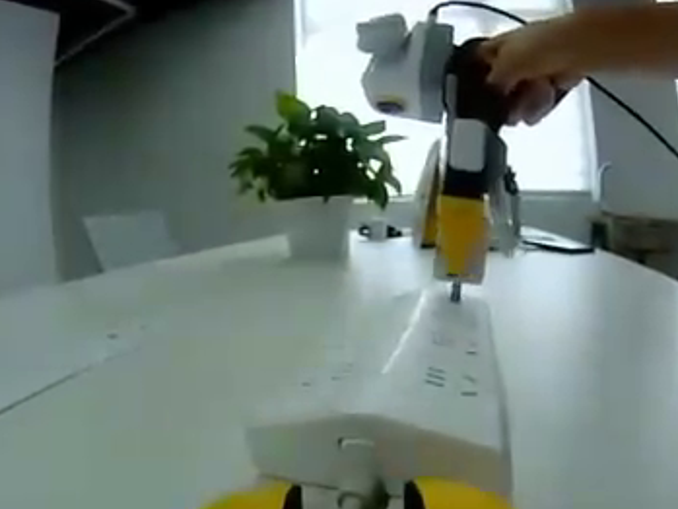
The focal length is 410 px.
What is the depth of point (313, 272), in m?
0.668
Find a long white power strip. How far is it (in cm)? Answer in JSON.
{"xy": [422, 399], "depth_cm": 15.0}
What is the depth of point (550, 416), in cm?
17.8
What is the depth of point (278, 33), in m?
2.261
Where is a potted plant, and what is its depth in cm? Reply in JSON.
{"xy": [321, 158], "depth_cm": 80.6}
